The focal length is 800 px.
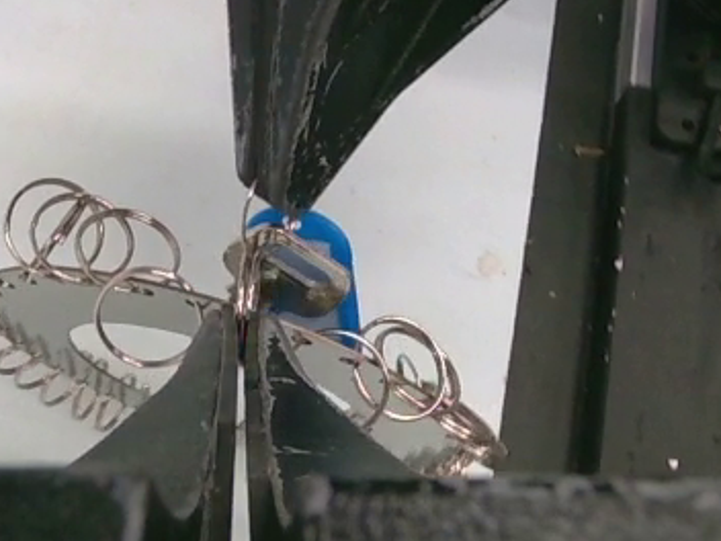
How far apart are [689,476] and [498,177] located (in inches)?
6.15

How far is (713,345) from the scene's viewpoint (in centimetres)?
38.3

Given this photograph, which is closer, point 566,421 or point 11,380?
point 11,380

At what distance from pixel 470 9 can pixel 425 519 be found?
0.396ft

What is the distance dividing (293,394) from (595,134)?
363 mm

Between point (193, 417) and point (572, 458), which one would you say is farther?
point (572, 458)

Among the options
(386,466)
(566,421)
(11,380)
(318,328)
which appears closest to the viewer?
(386,466)

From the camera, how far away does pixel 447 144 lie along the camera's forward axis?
1.339 feet

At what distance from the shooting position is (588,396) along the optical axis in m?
0.38

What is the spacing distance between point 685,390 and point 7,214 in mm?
322

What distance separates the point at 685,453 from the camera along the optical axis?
36.6 centimetres

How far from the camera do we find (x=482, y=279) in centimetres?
38.6

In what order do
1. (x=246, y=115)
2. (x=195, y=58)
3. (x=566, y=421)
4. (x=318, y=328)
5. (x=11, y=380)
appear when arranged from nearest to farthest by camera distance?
(x=246, y=115)
(x=318, y=328)
(x=11, y=380)
(x=566, y=421)
(x=195, y=58)

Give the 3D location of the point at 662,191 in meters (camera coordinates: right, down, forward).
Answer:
(0.144, -0.039, 0.407)

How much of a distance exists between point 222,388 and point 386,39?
0.07 meters

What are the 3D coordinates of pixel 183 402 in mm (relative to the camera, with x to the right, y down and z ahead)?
(-23, 17, 100)

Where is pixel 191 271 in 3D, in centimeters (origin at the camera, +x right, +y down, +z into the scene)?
(-8.0, 0.0, 37.2)

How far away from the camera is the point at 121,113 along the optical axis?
1.298ft

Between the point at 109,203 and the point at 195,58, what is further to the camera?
the point at 195,58

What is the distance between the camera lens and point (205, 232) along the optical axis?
379 millimetres

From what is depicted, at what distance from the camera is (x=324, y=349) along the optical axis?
0.17 meters

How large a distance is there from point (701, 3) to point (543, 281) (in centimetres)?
16.8

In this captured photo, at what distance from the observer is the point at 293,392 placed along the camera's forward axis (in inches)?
4.18
